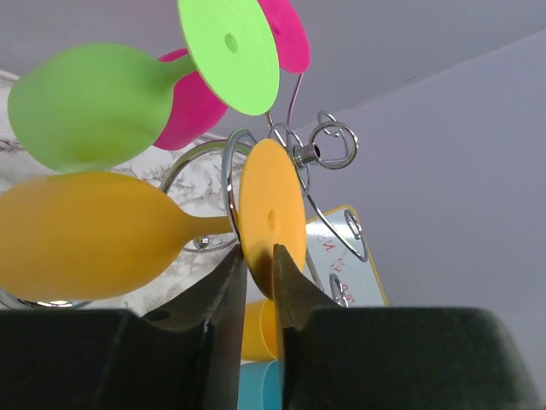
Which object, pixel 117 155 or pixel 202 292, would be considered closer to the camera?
pixel 202 292

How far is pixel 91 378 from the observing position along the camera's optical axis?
3.0cm

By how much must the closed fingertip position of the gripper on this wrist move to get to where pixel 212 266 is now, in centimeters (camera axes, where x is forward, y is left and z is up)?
(47.8, 11.3, -8.9)

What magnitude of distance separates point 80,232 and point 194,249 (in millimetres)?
445

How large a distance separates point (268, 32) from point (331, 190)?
0.674 metres

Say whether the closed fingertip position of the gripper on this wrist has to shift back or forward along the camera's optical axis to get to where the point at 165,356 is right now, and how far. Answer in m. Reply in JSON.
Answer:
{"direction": "back", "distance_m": 0.101}

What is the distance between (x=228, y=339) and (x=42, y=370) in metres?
0.062

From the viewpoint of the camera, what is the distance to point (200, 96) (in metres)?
0.298

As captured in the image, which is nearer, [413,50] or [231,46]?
[231,46]

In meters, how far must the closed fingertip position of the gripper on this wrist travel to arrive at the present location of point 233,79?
0.080

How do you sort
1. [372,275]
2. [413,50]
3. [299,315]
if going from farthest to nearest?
[372,275], [413,50], [299,315]

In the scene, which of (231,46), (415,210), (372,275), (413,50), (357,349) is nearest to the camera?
(357,349)

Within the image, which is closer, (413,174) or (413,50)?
(413,50)

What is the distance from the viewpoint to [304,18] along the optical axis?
434 millimetres

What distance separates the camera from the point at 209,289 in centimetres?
9.2

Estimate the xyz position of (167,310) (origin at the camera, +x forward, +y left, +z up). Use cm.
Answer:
(7.7, 2.5, -2.3)

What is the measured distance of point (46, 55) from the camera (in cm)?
39.7

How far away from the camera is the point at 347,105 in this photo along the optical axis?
2.593ft

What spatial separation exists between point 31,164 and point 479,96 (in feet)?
2.597

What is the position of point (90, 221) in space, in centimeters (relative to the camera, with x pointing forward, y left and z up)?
(14.4, 8.1, -0.5)

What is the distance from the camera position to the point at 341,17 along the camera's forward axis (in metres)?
0.451

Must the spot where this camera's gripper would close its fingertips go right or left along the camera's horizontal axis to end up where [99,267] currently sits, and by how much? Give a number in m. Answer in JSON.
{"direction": "left", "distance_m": 0.071}

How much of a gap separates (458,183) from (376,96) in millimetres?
264

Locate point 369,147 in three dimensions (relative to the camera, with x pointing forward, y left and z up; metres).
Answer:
(0.792, -0.223, 0.146)

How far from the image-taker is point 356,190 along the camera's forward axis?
2.657ft

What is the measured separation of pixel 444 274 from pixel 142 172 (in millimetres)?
646

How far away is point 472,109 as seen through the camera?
0.691m
